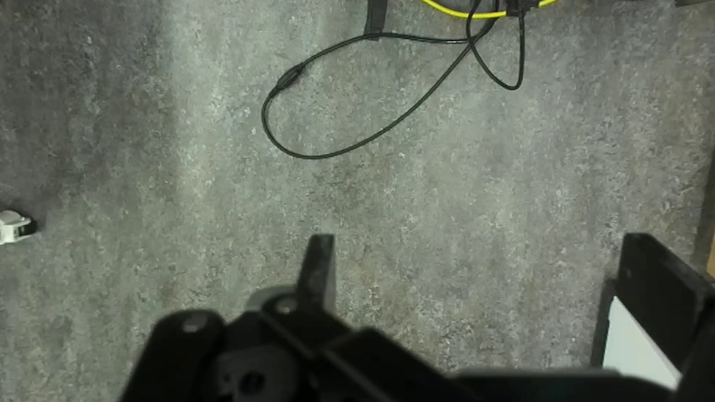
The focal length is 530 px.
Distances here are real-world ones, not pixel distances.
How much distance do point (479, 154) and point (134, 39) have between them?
98.3 centimetres

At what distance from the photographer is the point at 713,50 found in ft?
3.881

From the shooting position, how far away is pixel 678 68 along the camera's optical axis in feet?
3.957

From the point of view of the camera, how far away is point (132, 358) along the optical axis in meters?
1.753

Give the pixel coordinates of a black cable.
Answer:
[289,78]

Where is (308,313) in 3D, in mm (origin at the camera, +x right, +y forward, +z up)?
(-10, 114, -24)

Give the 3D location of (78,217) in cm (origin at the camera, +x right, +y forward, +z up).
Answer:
(-85.2, 164.0, -4.9)

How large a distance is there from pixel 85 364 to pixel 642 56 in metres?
1.897

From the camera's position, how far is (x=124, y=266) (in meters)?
1.661

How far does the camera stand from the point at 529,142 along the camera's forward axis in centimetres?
131.9

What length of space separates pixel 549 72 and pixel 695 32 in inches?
12.87

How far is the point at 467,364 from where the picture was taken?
1.530 meters

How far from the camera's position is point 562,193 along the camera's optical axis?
134.2cm

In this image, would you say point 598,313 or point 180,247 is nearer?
point 598,313

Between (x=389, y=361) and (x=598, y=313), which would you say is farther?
(x=598, y=313)

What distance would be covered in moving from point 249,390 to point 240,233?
1.471 m

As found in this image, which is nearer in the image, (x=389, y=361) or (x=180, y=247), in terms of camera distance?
(x=389, y=361)

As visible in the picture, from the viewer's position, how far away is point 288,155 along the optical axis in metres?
1.456
